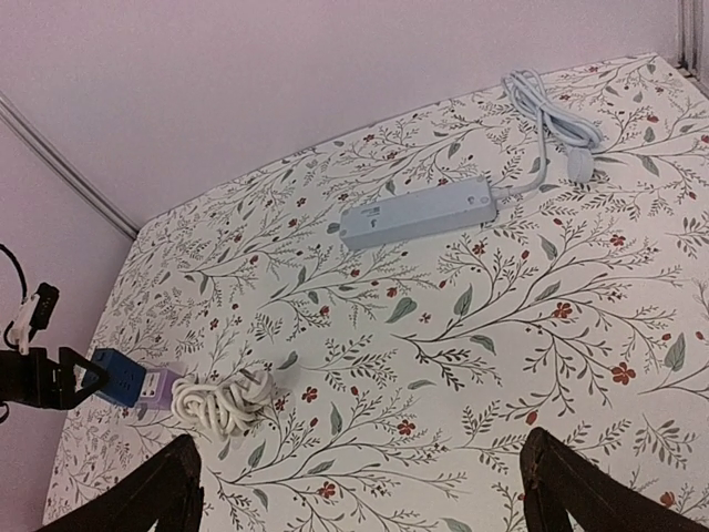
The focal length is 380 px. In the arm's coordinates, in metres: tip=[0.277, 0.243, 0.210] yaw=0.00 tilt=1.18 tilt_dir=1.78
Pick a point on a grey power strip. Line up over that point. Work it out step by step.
Grey power strip: at (463, 204)
Spot straight below the gripper: (483, 491)
Offset right in the picture ≈ 0.035 m (measured parallel to the ground, though from here the point appears left of the landing spot)
Offset up in the picture ≈ 0.257 m
Picture right, in the arm's axes = (cos(yaw), sin(yaw)) = (cos(0.00), sin(0.00)) = (1.000, 0.000)
Picture up, in the arm's axes = (-sin(yaw), cos(yaw)) = (0.000, 1.000)
Move = offset right × picture right + offset up × picture up = 0.035 × (1.000, 0.000) + 0.257 × (0.000, 1.000) = (0.035, 0.257) m
New position = tip + move = (0.277, 0.243) + (0.035, 0.257) = (0.312, 0.500) m
Length of the move = √(0.035² + 0.257²) = 0.259 m
Lined up before moving (within 0.02 m)? 0.259 ≥ 0.02, so no
